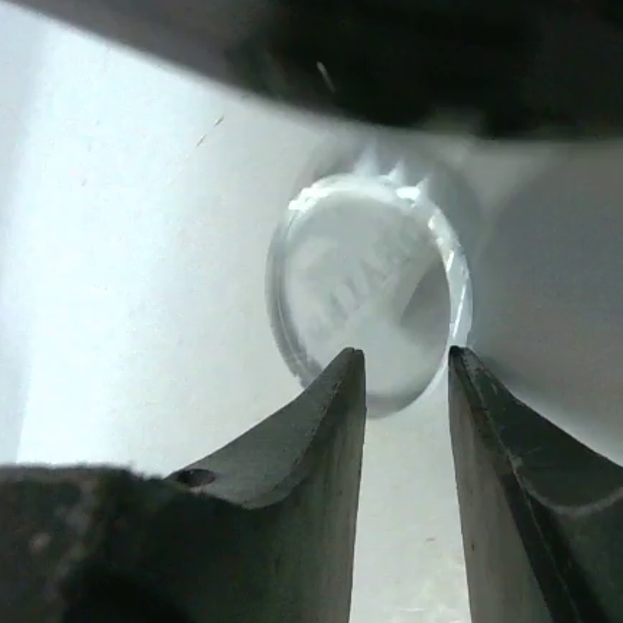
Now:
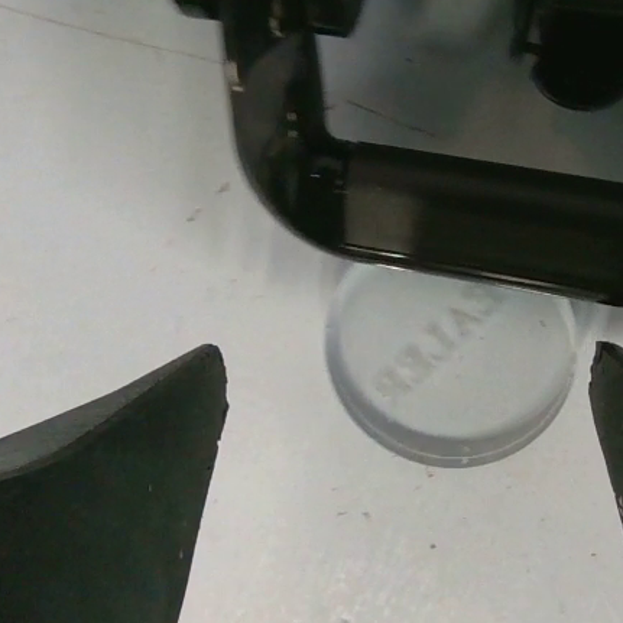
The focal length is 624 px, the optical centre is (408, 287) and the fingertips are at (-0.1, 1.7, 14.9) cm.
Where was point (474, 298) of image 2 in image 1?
[381, 255]
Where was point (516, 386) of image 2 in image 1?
[403, 352]
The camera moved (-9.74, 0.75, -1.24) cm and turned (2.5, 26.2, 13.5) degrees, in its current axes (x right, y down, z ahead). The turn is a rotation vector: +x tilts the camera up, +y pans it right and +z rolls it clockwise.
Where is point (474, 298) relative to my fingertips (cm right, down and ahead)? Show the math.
In image 1: (381, 255)
Lens distortion: small
Corrected for the turn = (381, 255) rotated by (-2.5, -26.2, -13.5) degrees = (65, 325)
Parallax in x = 65 − 474 = -409 px
Pixels from centre = 65 − 408 = -343 px
Depth = (focal length × move right − pixels from centre × move ahead) / parallax = (624 × (-9.74) − (-343) × (-1.24)) / (-409) = (-6077.76 − 425.32) / (-409) = -6503.08 / (-409) = 15.9 cm
Right of the camera = (x − centre x) × depth / focal length = (474 − 408) × 15.9 / 624 = 1.7 cm
Down from the camera = (y − centre y) × depth / focal length = (298 − 287) × 15.9 / 624 = 0.3 cm
From the fingertips = (right, down, depth) − fingertips = (1.7, 0.3, 15.9) − (-0.1, 1.7, 14.9) = (1.8, -1.4, 1.0) cm
Between the fingers? no
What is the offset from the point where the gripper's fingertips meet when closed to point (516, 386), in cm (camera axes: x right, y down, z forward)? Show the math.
In image 1: (403, 352)
Lens distortion: small
Corrected for the turn = (403, 352) rotated by (-2.5, -26.2, -13.5) degrees = (119, 425)
Parallax in x = 119 − 516 = -397 px
Pixels from centre = 119 − 408 = -289 px
Depth = (focal length × move right − pixels from centre × move ahead) / parallax = (624 × (-9.74) − (-289) × (-1.24)) / (-397) = (-6077.76 − 358.36) / (-397) = -6436.12 / (-397) = 16.2 cm
Right of the camera = (x − centre x) × depth / focal length = (516 − 408) × 16.2 / 624 = 2.8 cm
Down from the camera = (y − centre y) × depth / focal length = (386 − 287) × 16.2 / 624 = 2.6 cm
From the fingertips = (right, down, depth) − fingertips = (2.8, 2.6, 16.2) − (-0.1, 1.7, 14.9) = (2.9, 0.9, 1.3) cm
Between the fingers? maybe
